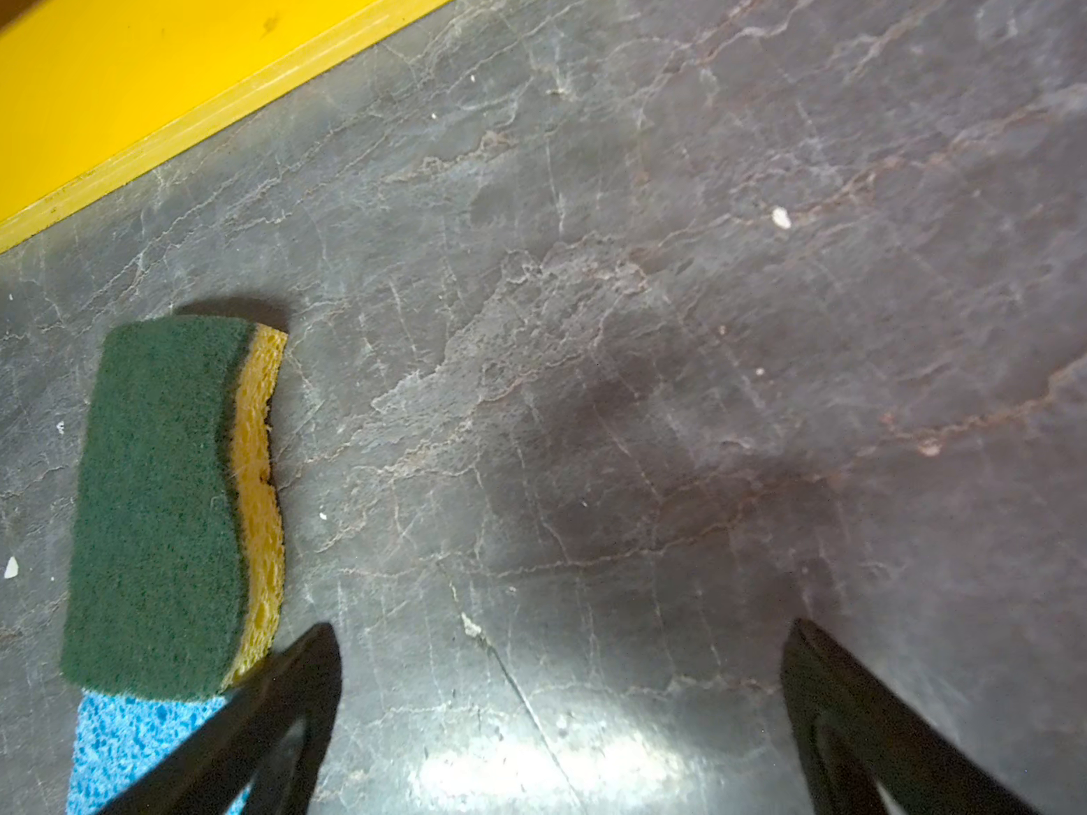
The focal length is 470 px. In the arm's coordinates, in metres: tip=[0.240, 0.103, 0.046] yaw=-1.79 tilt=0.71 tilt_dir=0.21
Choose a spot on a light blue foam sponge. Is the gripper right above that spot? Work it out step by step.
Light blue foam sponge: pixel (132, 732)
Where the gripper would land: (593, 604)
Offset right in the picture ≈ -0.146 m
Offset up in the picture ≈ -0.043 m
Picture right, in the arm's axes = (cos(yaw), sin(yaw)) = (cos(-1.79), sin(-1.79)) = (-0.217, -0.976)
Picture up, in the arm's axes = (-sin(yaw), cos(yaw)) = (0.976, -0.217)
Move = offset right × picture right + offset up × picture up = -0.146 × (-0.217, -0.976) + (-0.043) × (0.976, -0.217) = (-0.010, 0.152) m
New position = tip + move = (0.240, 0.103) + (-0.010, 0.152) = (0.230, 0.255) m
Distance to move = √((-0.010)² + 0.152²) = 0.152 m
Lined up (within 0.02 m)? 0.152 ≥ 0.02, so no
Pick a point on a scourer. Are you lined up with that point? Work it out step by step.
Scourer: pixel (179, 531)
Where the gripper would land: (593, 604)
Offset right in the picture ≈ -0.124 m
Offset up in the picture ≈ 0.018 m
Picture right, in the arm's axes = (cos(yaw), sin(yaw)) = (cos(-1.79), sin(-1.79)) = (-0.217, -0.976)
Picture up, in the arm's axes = (-sin(yaw), cos(yaw)) = (0.976, -0.217)
Move = offset right × picture right + offset up × picture up = -0.124 × (-0.217, -0.976) + 0.018 × (0.976, -0.217) = (0.044, 0.117) m
New position = tip + move = (0.240, 0.103) + (0.044, 0.117) = (0.284, 0.220) m
Distance to move = √(0.044² + 0.117²) = 0.125 m
Lined up (within 0.02 m)? 0.125 ≥ 0.02, so no
